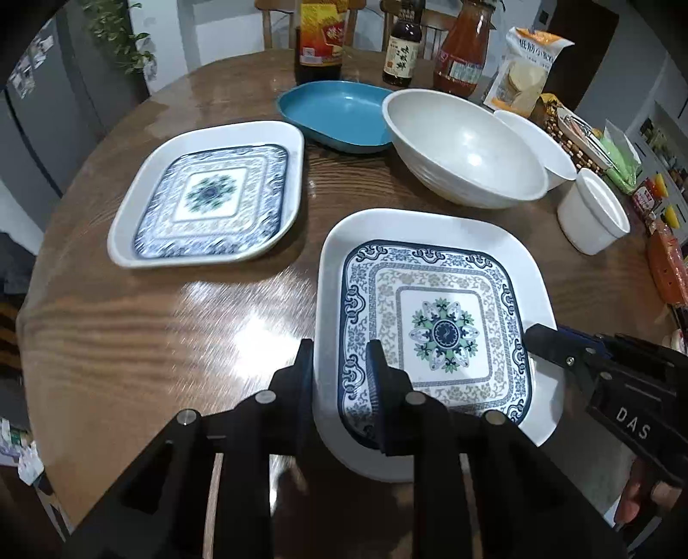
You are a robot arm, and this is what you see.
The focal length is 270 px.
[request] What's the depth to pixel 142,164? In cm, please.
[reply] About 19.5 cm.
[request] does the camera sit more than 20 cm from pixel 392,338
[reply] No.
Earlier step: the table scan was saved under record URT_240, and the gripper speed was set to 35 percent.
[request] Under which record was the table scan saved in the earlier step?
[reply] The table scan was saved under record URT_240.
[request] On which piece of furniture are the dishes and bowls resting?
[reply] On a wooden table
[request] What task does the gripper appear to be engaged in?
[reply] Handling dishes on a table
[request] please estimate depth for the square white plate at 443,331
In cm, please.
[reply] About 13.8 cm.
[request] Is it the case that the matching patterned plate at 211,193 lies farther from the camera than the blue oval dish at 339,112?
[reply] No.
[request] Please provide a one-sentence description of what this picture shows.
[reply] Black gripper jaws are positioned over a square plate with a blue floral pattern on a wooden table, which also holds a similar plate, a blue dish, white bowls and several bottles.
